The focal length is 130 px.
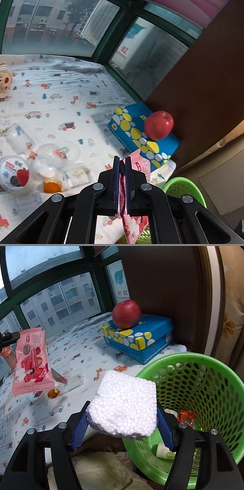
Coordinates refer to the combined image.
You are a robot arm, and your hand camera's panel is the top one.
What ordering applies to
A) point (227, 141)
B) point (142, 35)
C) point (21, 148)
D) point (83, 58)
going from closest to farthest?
point (21, 148) < point (227, 141) < point (83, 58) < point (142, 35)

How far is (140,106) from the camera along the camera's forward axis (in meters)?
0.49

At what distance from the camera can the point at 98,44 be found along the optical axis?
2.342 feet

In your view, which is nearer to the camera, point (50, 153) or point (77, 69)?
point (50, 153)

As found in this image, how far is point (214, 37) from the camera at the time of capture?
295mm

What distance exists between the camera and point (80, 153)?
343 millimetres

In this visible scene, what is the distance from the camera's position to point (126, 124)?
15.69 inches

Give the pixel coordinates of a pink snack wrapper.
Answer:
(133, 216)

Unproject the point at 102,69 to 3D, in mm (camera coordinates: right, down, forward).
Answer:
(-114, -302, 728)

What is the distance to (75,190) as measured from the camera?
0.886 feet

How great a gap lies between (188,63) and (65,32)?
582 millimetres

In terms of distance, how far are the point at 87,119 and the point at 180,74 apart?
1.183ft

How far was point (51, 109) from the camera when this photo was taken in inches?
15.23

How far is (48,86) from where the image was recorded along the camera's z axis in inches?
17.61

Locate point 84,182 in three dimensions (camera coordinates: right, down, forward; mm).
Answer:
(-93, 148, 295)

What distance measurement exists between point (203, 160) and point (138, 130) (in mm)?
737

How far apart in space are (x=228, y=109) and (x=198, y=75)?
0.497 ft

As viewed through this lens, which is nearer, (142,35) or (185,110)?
(185,110)
